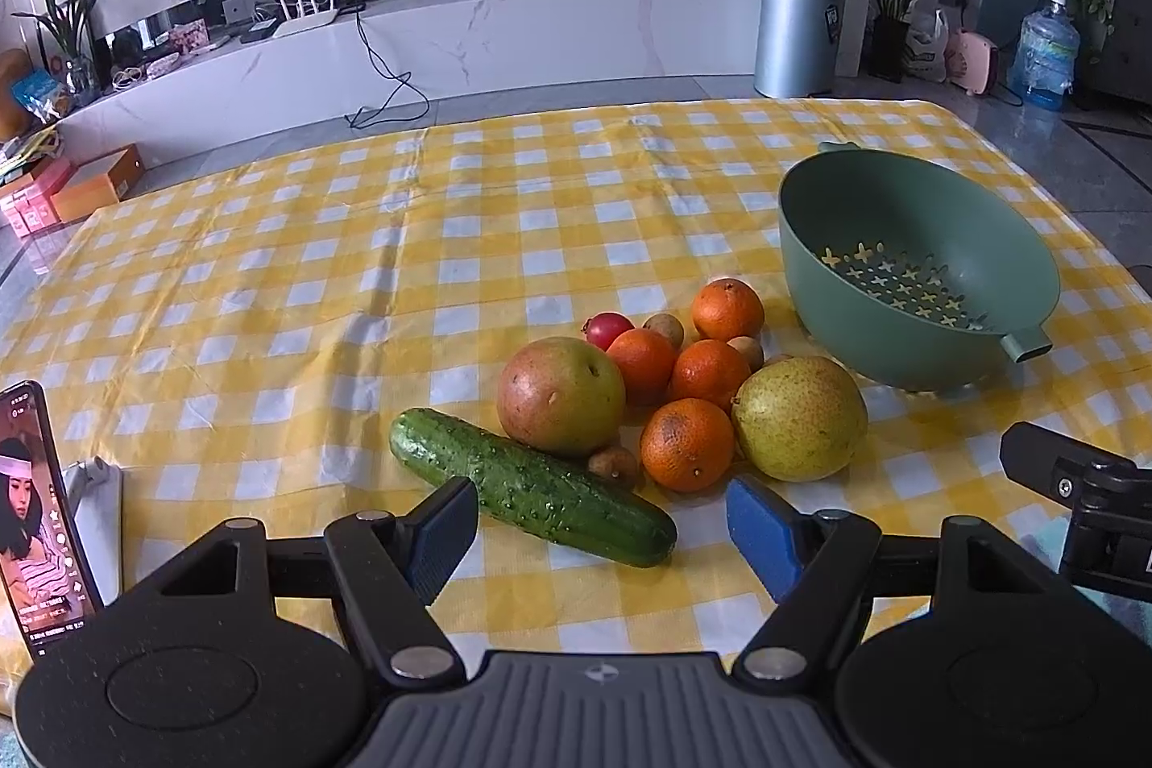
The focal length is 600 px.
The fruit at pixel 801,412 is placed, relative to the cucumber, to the right in this shot.
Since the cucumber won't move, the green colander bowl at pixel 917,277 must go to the left in the image to meet it.
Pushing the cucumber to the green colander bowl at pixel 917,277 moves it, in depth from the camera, farther
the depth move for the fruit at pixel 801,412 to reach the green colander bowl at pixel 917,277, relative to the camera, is farther
